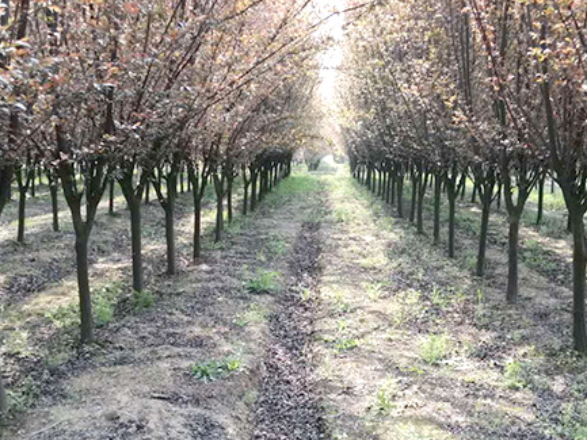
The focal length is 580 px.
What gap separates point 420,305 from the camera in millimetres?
10225

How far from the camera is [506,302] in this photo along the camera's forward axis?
34.1 feet

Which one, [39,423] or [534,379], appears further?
[534,379]

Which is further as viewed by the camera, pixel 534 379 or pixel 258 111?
pixel 258 111

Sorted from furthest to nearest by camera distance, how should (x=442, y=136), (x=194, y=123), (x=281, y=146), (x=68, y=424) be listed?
(x=281, y=146)
(x=442, y=136)
(x=194, y=123)
(x=68, y=424)

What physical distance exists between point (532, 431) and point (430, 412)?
1047 millimetres

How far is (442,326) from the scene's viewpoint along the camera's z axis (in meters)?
9.15

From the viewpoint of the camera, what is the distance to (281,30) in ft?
26.6

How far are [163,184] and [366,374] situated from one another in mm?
30852

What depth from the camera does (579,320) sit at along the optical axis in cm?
770

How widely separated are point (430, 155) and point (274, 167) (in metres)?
24.2

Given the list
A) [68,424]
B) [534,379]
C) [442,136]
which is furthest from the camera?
[442,136]

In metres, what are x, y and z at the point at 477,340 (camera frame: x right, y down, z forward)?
(2.79, 1.82, 8.54)

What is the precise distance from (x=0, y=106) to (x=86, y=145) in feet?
8.75

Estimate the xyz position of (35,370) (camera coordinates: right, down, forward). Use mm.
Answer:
(-3233, 1896, 7389)

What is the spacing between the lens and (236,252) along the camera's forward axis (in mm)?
15390

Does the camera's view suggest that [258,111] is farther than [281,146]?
No

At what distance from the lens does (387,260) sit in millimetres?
14268

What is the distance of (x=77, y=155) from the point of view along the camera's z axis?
6.76m

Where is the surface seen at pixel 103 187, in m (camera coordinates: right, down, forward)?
(-2.61, -0.45, 8.08)

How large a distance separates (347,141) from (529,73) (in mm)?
34504

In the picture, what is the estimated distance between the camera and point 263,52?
767cm

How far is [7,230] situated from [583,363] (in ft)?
51.4
